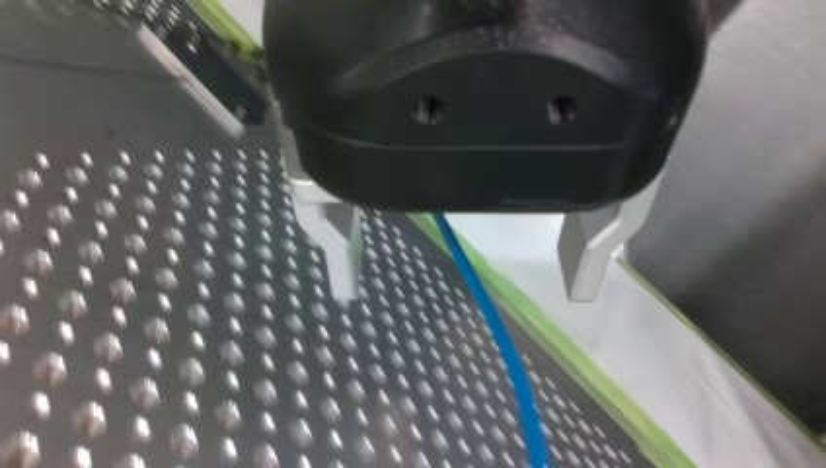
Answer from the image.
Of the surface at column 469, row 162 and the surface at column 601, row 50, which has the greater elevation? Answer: the surface at column 601, row 50
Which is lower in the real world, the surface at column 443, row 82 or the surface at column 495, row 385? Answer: the surface at column 495, row 385
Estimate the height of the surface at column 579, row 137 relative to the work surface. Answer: 15.3 centimeters
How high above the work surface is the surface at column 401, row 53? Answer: 14.8 centimeters
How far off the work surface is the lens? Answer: 16.2 centimeters
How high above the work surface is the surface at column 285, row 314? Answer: 0.0 centimeters
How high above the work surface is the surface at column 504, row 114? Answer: 15.0 centimeters
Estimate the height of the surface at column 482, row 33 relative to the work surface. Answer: 15.6 centimeters
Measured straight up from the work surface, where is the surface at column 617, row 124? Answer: 15.8 centimeters
